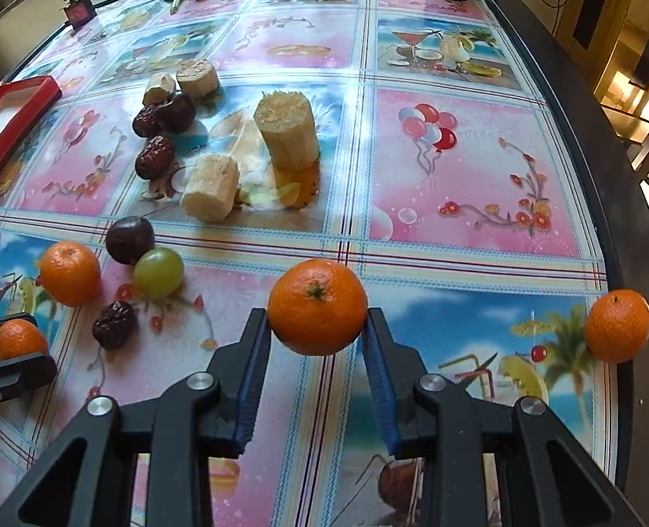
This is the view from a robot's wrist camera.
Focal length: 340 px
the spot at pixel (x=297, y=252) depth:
15.8cm.
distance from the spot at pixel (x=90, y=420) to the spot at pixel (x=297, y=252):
11.5cm.
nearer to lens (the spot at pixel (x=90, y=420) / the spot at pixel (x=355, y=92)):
The spot at pixel (x=90, y=420).
